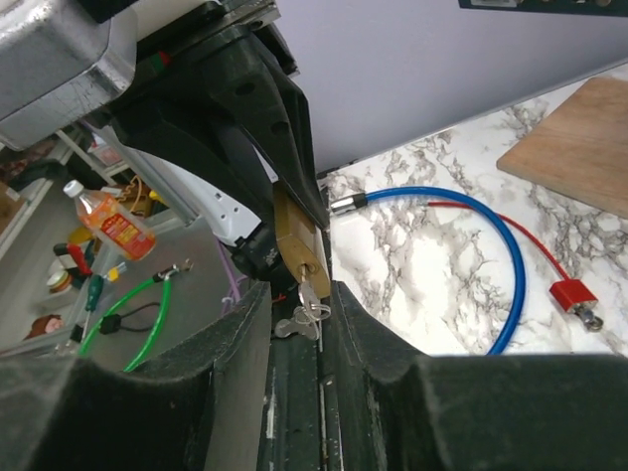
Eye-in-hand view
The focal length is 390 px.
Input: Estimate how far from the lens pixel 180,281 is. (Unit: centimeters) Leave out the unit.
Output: 74.6
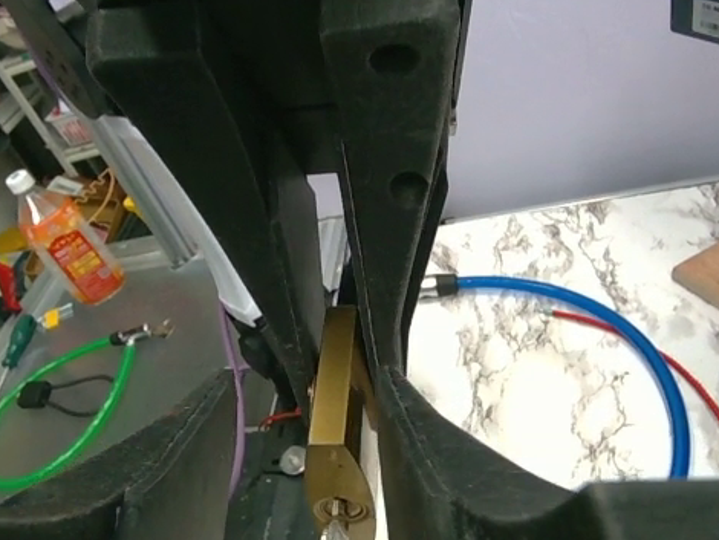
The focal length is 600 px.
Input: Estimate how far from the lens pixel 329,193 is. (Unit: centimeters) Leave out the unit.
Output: 80.6
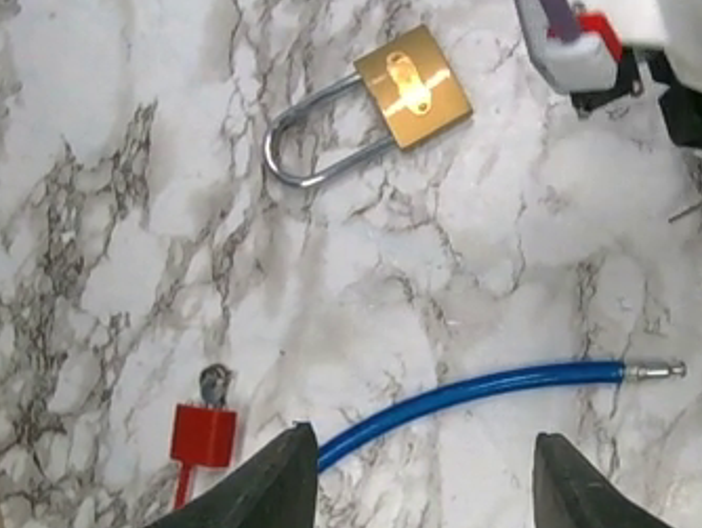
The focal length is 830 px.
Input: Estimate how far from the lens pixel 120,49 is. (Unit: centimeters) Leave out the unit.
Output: 51.0
